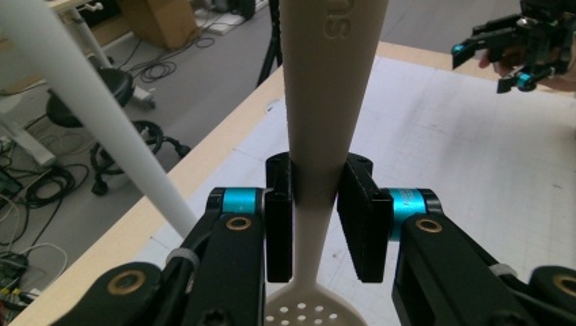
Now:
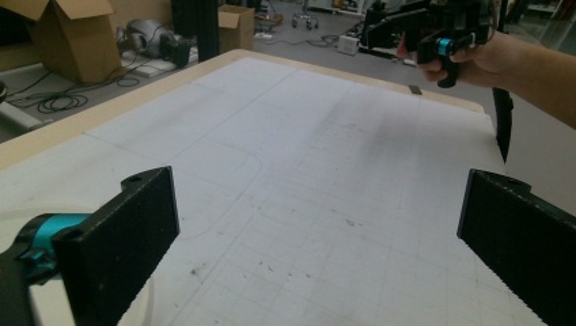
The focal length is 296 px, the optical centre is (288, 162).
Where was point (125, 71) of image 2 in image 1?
[201, 31]
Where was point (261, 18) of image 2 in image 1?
out of view
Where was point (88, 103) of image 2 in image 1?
[178, 69]
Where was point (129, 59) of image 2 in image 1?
[202, 16]
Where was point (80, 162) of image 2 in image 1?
[243, 175]
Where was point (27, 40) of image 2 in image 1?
[118, 12]
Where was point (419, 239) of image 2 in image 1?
[483, 235]
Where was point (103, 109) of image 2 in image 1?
[239, 124]
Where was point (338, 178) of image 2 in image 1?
[423, 183]
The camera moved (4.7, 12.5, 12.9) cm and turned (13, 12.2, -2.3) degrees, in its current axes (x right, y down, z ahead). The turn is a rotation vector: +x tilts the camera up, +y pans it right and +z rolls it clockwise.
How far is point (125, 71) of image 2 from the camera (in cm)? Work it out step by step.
Match in image 1: (201, 31)
Lens distortion: small
With the camera's turn undone = (201, 31) rotated by (-13, -12.2, 2.3) degrees = (141, 93)
Parallax in y = 93 - 71 = 22 px
Pixels from centre = 93 - 162 = -69 px
Depth = (focal length * move down - pixels from centre * move ahead) / parallax = (296 * 12.5 - (-69) * 12.9) / 22 = (3700 - (-890.1)) / 22 = 4590.1 / 22 = 208.6 cm
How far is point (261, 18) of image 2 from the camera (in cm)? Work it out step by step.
Match in image 1: out of view, so can't triangulate
Depth by eye: about 347.8 cm
